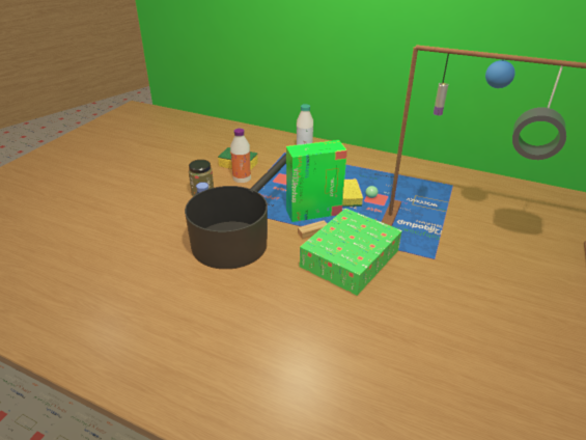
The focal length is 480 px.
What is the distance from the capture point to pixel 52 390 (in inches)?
75.05

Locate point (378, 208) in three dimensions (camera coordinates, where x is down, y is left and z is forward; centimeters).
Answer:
(-3.4, -24.1, 135.7)

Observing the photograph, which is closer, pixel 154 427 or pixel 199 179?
pixel 154 427

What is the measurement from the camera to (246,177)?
1464mm

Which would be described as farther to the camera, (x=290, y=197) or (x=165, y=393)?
(x=290, y=197)

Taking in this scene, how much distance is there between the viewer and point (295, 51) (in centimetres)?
173.7

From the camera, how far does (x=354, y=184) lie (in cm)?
140.3

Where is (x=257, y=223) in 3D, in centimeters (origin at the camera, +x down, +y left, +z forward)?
(0.8, 8.2, 110.7)

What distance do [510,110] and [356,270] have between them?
874 mm

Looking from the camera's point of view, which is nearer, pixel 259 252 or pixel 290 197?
pixel 259 252

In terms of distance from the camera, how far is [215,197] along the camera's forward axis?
1.24 m

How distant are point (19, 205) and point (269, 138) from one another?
0.83 meters

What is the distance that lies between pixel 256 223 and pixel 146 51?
128.8 cm

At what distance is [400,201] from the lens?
4.472 ft

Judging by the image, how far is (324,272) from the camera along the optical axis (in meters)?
1.10

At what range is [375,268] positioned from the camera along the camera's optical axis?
1106mm

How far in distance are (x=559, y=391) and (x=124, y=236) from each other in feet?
3.37

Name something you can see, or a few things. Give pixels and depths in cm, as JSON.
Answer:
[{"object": "jar", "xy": [200, 174], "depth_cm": 134.0}, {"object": "bottle", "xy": [304, 126], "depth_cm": 155.6}, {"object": "box", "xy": [350, 250], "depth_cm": 109.9}]
